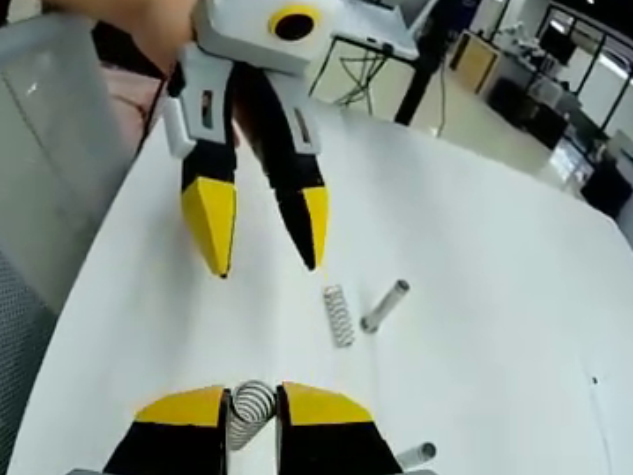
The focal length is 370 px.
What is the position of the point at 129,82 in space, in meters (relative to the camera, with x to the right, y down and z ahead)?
(-0.471, -0.408, 0.821)

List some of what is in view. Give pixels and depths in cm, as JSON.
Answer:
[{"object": "held spring", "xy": [253, 410], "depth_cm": 11.6}]

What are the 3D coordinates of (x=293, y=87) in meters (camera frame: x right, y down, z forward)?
(-0.012, -0.097, 0.228)

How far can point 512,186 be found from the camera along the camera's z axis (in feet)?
2.21

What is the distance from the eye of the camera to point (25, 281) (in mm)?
202

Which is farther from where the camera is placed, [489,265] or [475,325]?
[489,265]

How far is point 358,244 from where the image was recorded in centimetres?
38.0

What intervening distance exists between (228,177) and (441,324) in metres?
0.26

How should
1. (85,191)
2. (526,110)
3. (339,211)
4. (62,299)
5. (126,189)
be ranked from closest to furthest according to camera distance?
(62,299) → (85,191) → (126,189) → (339,211) → (526,110)

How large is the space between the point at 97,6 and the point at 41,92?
8.1 centimetres

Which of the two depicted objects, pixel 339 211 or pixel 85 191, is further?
pixel 339 211

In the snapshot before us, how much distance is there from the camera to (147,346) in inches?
8.85

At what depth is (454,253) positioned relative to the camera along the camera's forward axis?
17.02 inches

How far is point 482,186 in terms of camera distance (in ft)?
2.00

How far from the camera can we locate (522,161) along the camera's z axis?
344.7 cm

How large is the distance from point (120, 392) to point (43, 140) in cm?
19.7

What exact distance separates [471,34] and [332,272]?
18.322 feet

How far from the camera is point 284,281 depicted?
31.1cm
